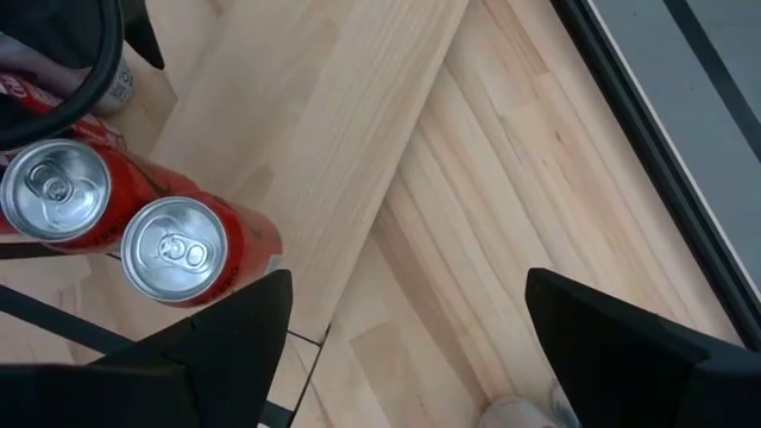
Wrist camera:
sideways and vertical correction to aim the gripper at the can seen at 77,186?

left 16.7 centimetres, up 0.0 centimetres

quick check: the plank seen at 291,123 left or right of the tool tip

left

the depth at the plank seen at 291,123?

33.4 centimetres

Report the distance the can seen at 77,186 lies ahead of the fingertips along the gripper's heading.

9.6 centimetres

Using the camera on my hand, how far up or down is the plank seen at 291,123 from where I point?

up 1.4 centimetres

